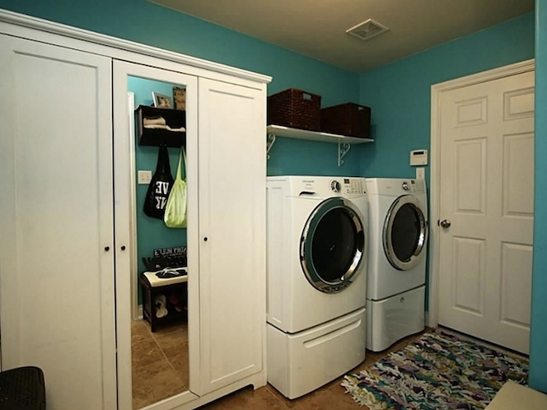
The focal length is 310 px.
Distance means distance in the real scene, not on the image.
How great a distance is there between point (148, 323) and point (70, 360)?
0.34 meters

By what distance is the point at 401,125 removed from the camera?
2807 mm

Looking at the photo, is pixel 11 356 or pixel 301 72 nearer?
pixel 11 356

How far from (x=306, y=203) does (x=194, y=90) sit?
867 mm

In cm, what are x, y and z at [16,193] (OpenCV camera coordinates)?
(-101, -4, 124)

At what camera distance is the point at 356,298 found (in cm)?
207

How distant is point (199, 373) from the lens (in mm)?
1677

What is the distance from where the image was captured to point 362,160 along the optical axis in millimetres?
3162

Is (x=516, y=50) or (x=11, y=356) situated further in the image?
(x=516, y=50)

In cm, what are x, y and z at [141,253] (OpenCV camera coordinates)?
(-66, 24, 155)

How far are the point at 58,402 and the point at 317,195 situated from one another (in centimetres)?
158

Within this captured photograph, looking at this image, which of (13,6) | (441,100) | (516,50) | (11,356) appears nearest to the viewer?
(11,356)

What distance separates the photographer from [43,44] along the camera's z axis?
127 cm

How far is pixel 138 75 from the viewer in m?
1.49

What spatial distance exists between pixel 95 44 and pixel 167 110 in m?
0.39

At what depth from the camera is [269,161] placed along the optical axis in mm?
2533

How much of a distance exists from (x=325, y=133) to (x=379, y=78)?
1.05 meters

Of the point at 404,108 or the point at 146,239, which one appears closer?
the point at 146,239

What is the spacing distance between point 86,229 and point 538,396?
173 cm

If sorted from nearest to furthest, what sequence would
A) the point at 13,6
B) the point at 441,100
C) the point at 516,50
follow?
the point at 13,6 < the point at 516,50 < the point at 441,100

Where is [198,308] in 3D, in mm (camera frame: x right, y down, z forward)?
(-400, 558, 1666)

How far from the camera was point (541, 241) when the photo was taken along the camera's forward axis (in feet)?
2.86

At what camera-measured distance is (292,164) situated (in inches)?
106
